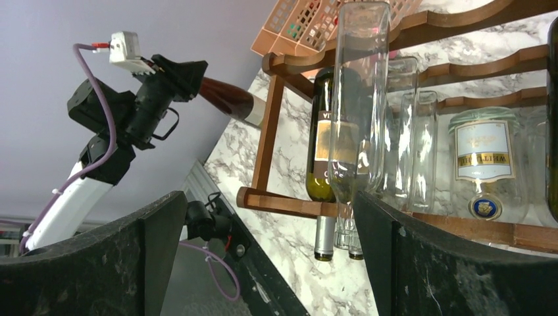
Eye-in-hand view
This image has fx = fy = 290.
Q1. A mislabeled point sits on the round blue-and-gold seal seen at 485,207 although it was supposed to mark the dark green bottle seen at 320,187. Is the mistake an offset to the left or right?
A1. right

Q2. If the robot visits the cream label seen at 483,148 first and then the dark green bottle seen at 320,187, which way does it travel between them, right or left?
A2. left

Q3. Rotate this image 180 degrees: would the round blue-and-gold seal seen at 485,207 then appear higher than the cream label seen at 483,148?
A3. yes

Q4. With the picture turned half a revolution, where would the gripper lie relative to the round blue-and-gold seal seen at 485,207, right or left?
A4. right

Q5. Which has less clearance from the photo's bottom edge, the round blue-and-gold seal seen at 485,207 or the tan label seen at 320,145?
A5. the round blue-and-gold seal

